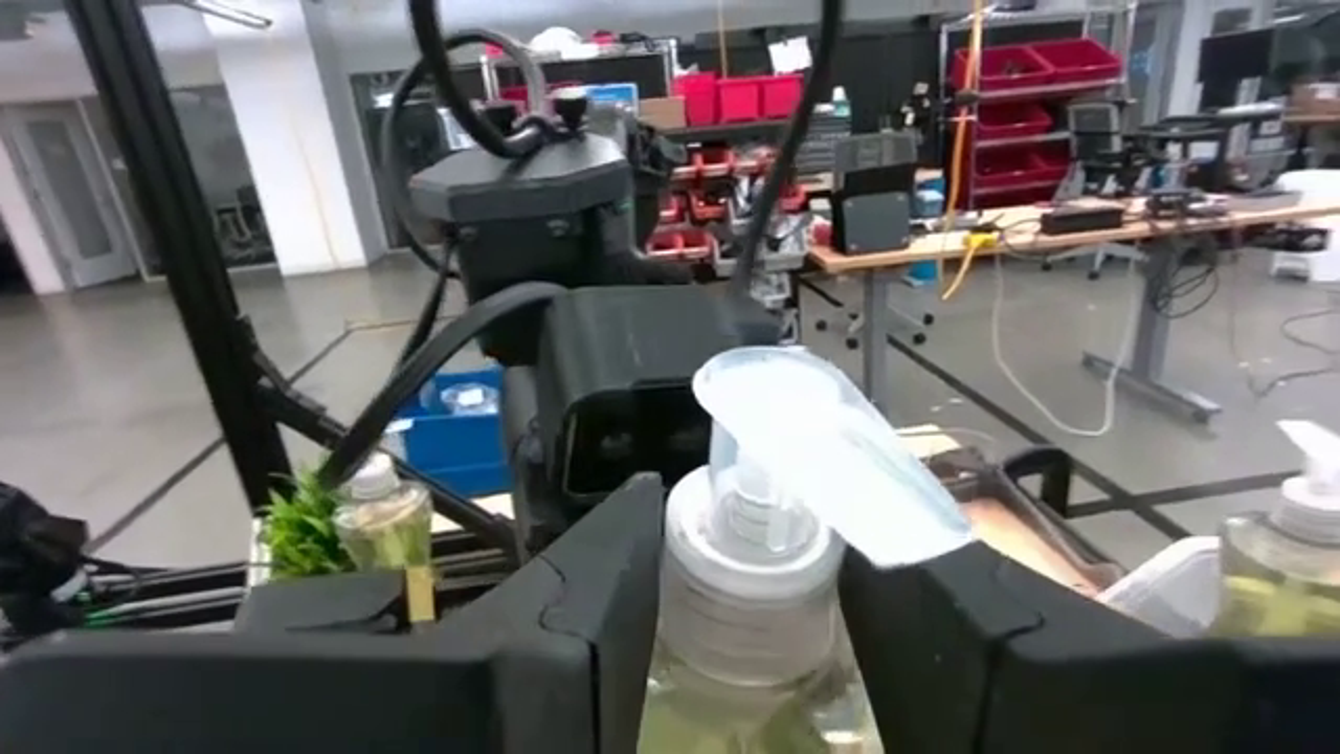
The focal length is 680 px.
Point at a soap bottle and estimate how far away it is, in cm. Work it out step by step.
Position in the image: (384, 516)
Opposite edges: (343, 539), (430, 536)
Apparent size = √((430 - 343)² + (539 - 536)²) = 87 px
Real size ≈ 5.5 cm
Depth = focal length · real size / apparent size = 680 · 5.5 / 87 = 43.0 cm
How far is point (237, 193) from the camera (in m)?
5.249
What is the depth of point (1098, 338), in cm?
353.7
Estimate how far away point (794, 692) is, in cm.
9.1
